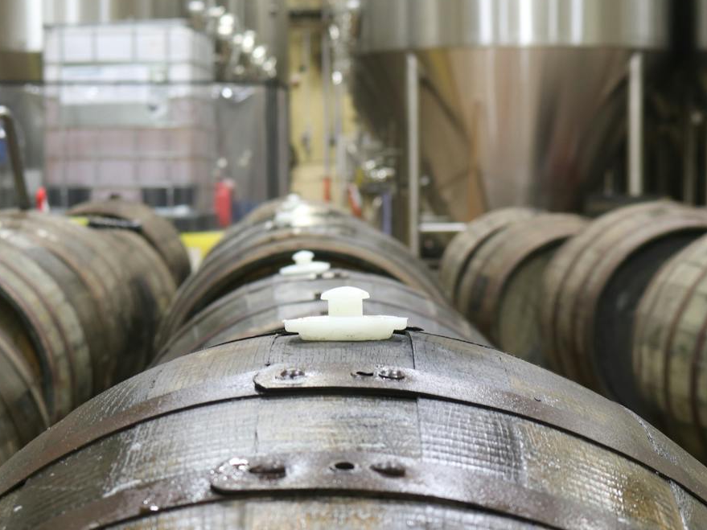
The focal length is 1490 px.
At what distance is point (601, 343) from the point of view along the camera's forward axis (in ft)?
23.8

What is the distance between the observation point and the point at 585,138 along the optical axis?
14.6 metres

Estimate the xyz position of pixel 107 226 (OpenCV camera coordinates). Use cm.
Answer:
(-120, -19, 729)

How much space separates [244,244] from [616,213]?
3.43m

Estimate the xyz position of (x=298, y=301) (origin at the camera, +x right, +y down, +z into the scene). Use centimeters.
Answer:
(-12, 8, 321)

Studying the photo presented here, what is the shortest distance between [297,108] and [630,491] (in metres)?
31.7

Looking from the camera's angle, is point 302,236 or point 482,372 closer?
point 482,372

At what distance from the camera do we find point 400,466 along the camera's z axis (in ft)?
4.81

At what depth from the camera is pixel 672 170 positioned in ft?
56.6

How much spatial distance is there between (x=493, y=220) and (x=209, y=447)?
30.7 feet

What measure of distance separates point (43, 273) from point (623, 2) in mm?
10518

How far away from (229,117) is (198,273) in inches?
315

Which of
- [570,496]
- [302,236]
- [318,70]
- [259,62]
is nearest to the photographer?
[570,496]

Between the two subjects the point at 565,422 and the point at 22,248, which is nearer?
the point at 565,422

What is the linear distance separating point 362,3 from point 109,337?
10.5 m

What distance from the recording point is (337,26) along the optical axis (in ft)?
64.6

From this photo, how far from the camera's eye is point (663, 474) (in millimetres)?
1731

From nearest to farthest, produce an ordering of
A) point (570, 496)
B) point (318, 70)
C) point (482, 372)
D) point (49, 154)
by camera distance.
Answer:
point (570, 496) < point (482, 372) < point (49, 154) < point (318, 70)

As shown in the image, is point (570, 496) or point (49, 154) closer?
point (570, 496)

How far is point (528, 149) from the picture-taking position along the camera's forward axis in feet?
46.8

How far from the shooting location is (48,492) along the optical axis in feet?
5.22

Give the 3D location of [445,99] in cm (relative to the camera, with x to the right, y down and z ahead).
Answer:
(89, -160, 1446)

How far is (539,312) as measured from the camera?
838 centimetres
